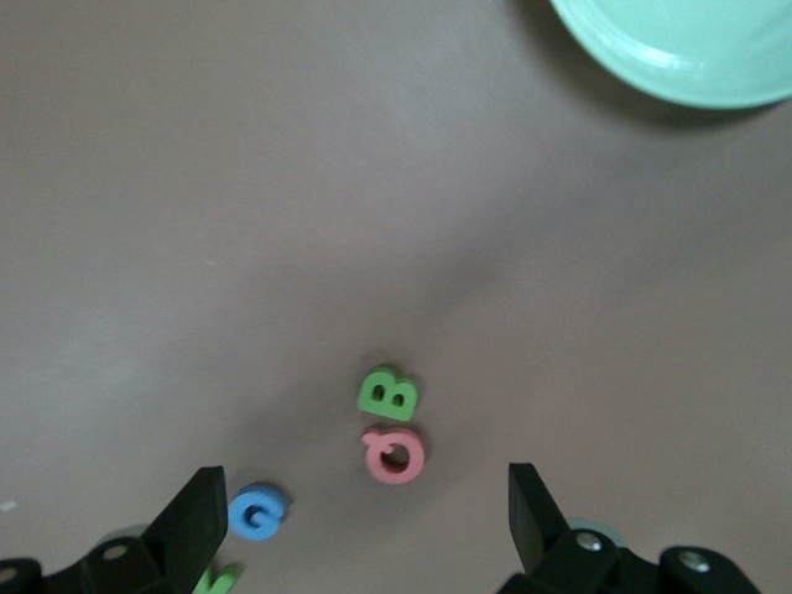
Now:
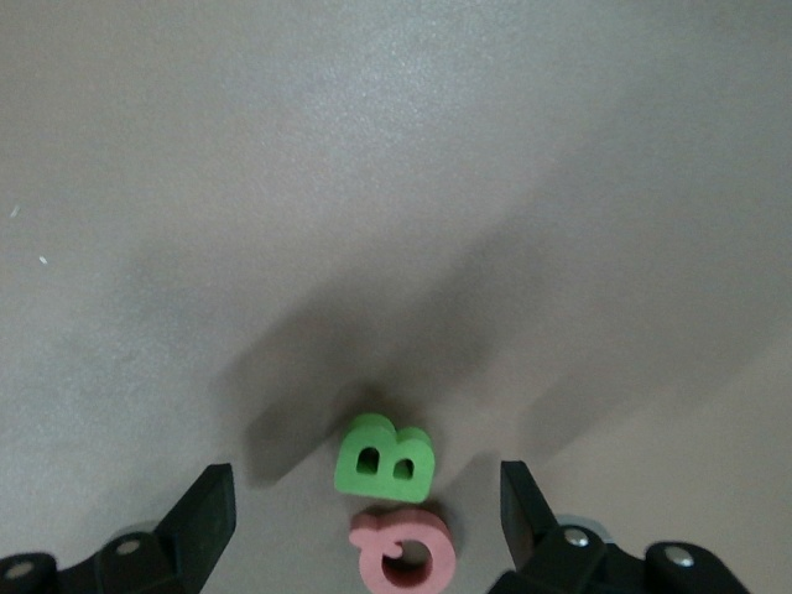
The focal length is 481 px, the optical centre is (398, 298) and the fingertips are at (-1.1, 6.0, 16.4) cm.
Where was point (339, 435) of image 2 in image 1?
[363, 378]
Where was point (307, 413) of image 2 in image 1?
[346, 363]
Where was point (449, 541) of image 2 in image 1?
[422, 447]
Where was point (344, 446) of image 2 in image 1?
[365, 383]
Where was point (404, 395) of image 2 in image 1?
[402, 358]
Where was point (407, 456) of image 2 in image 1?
[401, 392]
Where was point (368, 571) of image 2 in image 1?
[371, 460]
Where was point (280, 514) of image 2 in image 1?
[323, 420]
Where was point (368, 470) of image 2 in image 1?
[377, 398]
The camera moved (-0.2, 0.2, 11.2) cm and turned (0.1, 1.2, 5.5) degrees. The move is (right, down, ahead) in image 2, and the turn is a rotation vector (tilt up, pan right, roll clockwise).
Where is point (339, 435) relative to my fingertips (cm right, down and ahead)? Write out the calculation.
Match in image 1: (363, 378)
Lens distortion: small
With the camera's turn undone = (363, 378) rotated by (-0.1, -1.2, -5.5) degrees = (361, 382)
Disparity in y = 382 − 435 = -53 px
Pixels from centre = 382 − 298 = 84 px
Depth = (focal length × move down − pixels from centre × move ahead) / disparity = (481 × 0.2 − 84 × 11.2) / (-53) = (96.2 − 940.8) / (-53) = -844.6 / (-53) = 15.9 cm
Right of the camera = (x − centre x) × depth / focal length = (339 − 398) × 15.9 / 481 = -2.0 cm
Down from the camera = (y − centre y) × depth / focal length = (435 − 298) × 15.9 / 481 = 4.5 cm
Offset = (right, down, depth) − fingertips = (-2.0, 4.5, 15.9) − (-1.1, 6.0, 16.4) = (-0.9, -1.5, -0.5) cm
Between the fingers? maybe
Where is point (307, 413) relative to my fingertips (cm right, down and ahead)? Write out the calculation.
Match in image 1: (346, 363)
Lens distortion: small
With the camera's turn undone = (346, 363) rotated by (-0.1, -1.2, -5.5) degrees = (342, 369)
Disparity in y = 369 − 413 = -44 px
Pixels from centre = 369 − 298 = 71 px
Depth = (focal length × move down − pixels from centre × move ahead) / disparity = (481 × 0.2 − 71 × 11.2) / (-44) = (96.2 − 795.2) / (-44) = -699 / (-44) = 15.9 cm
Right of the camera = (x − centre x) × depth / focal length = (307 − 398) × 15.9 / 481 = -3.0 cm
Down from the camera = (y − centre y) × depth / focal length = (413 − 298) × 15.9 / 481 = 3.8 cm
Offset = (right, down, depth) − fingertips = (-3.0, 3.8, 15.9) − (-1.1, 6.0, 16.4) = (-1.9, -2.2, -0.5) cm
Between the fingers? no
